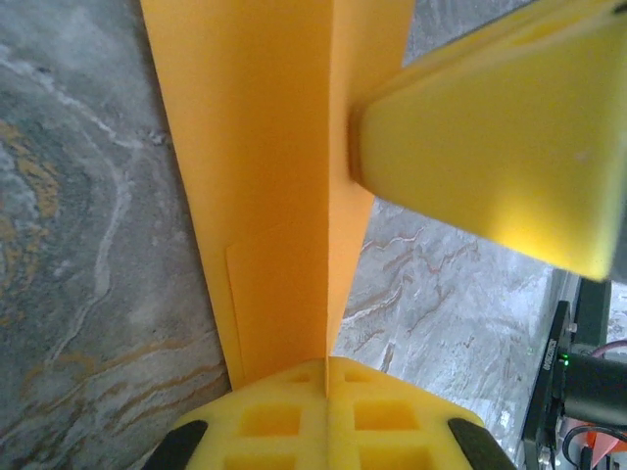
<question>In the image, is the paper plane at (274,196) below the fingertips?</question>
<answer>no</answer>
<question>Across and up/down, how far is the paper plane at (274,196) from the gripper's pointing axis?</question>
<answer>0.011 m left, 0.044 m up</answer>
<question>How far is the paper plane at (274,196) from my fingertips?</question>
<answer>0.046 m</answer>
